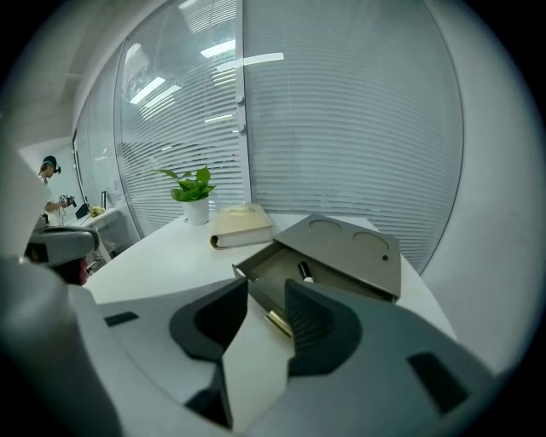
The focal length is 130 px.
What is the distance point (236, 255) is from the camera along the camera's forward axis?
289mm

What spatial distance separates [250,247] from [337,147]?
43.4 cm

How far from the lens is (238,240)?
1.017 ft

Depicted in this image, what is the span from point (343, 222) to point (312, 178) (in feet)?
0.688

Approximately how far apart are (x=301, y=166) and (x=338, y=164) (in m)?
0.134

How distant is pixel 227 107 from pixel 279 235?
1.634 feet

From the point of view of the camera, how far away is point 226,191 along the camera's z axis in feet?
1.725

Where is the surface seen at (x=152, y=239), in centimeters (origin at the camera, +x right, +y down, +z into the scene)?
(-40.6, 7.4, 34.4)

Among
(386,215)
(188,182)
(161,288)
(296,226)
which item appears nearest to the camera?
(161,288)

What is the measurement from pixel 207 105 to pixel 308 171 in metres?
0.484

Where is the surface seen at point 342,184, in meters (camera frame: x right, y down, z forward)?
(0.266, -0.124, 0.438)

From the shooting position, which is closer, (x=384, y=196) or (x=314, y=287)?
(x=314, y=287)

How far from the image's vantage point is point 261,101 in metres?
0.365

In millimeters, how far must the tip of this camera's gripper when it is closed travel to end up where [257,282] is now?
127

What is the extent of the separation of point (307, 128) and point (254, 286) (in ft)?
1.577

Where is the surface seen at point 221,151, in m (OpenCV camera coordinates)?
(-0.198, -0.263, 0.459)

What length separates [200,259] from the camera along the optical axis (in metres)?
0.272

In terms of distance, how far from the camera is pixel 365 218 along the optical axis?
0.469 meters

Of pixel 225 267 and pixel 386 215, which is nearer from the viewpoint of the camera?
pixel 225 267

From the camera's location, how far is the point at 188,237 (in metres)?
0.361

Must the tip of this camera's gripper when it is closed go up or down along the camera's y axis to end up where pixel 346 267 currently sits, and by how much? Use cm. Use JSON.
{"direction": "down", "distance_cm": 2.5}

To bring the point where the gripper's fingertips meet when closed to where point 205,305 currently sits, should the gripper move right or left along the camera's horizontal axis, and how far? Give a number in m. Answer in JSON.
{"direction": "left", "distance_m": 0.026}

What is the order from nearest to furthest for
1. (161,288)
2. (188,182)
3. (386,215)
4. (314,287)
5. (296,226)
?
(314,287)
(161,288)
(296,226)
(188,182)
(386,215)

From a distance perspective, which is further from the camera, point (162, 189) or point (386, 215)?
point (162, 189)

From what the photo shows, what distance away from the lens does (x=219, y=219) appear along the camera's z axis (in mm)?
369

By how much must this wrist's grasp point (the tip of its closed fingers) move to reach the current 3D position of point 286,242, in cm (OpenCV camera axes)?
(3.6, -0.4, 14.3)

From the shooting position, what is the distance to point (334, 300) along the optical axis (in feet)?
0.188
